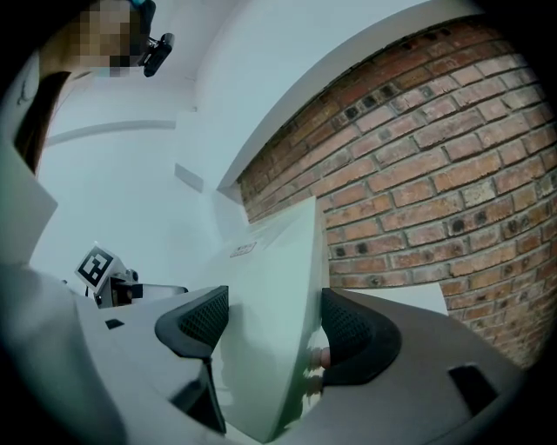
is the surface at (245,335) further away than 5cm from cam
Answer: Yep.
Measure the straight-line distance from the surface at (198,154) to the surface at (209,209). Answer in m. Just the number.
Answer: 0.421
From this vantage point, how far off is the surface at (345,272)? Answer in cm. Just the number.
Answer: 41.7
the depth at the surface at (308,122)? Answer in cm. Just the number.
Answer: 41.6
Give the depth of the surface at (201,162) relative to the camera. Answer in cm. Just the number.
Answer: 77.0
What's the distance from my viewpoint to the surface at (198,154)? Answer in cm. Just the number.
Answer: 77.7
